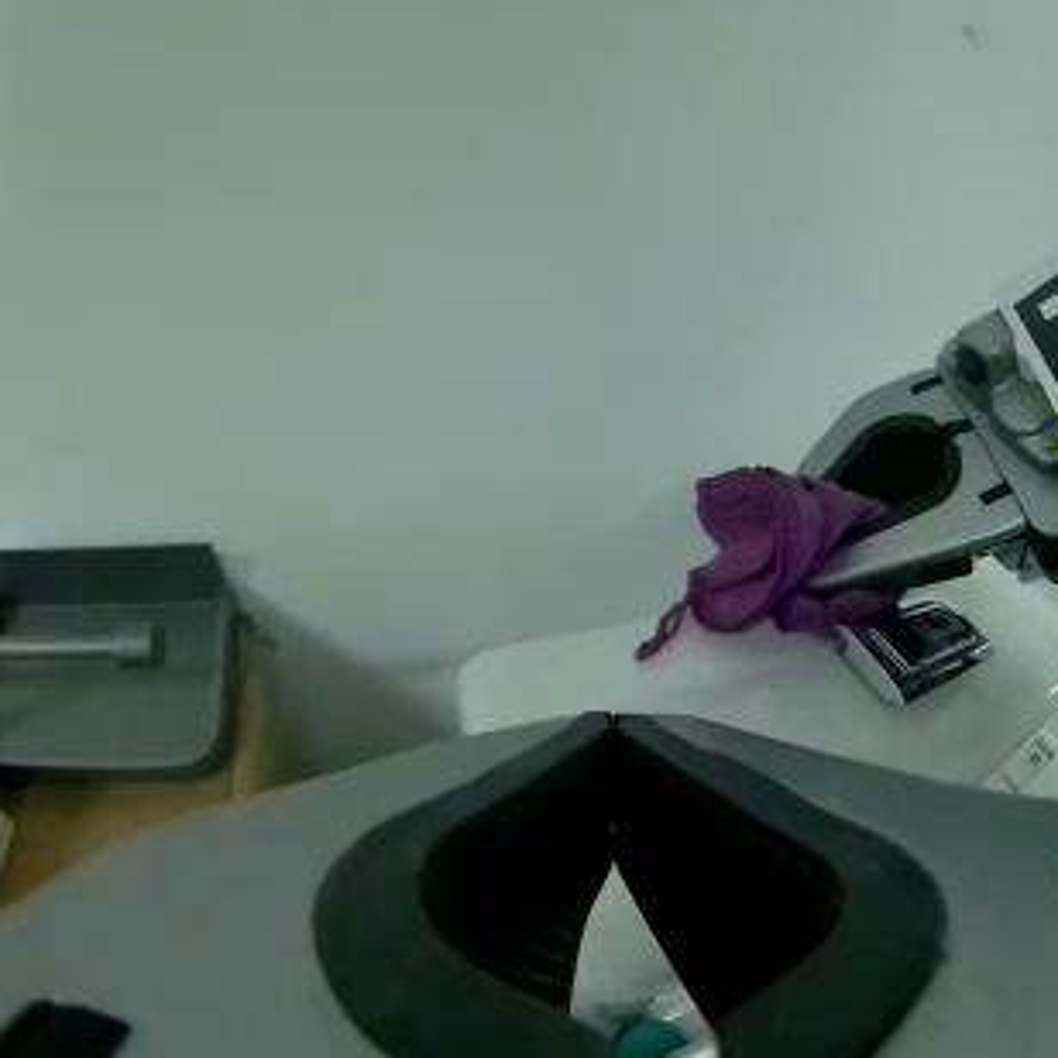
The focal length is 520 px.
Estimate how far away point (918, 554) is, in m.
0.188
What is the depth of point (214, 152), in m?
0.150
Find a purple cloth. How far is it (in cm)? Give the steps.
Position in the image: (767, 520)
Endpoints: (743, 468), (765, 617)
Apparent size = √((765 − 743)² + (617 − 468)²) = 151 px
True size ≈ 6.4 cm
Depth = focal length × true size / apparent size = 520 × 6.4 / 151 = 22.0 cm
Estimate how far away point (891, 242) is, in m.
0.293
